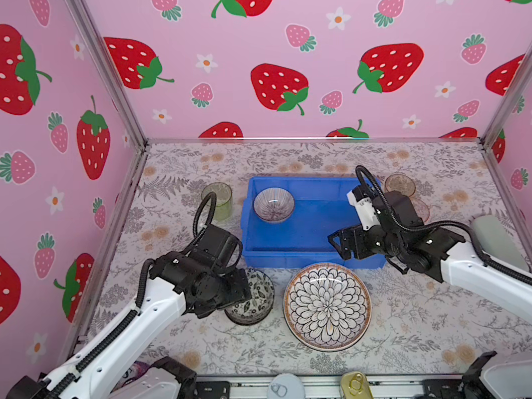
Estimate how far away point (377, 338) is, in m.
0.836
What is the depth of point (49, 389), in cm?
40.9
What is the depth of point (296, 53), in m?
1.032
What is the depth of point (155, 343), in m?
0.835
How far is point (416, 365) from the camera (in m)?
0.805
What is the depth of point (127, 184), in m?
1.188
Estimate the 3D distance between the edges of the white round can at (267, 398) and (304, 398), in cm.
7.1
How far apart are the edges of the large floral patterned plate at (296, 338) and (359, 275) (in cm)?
20.9
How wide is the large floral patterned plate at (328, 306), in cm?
19.8
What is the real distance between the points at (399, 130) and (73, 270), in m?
1.047
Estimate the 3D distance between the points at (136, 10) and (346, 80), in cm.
60.4
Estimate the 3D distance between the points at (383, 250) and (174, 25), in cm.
77.1
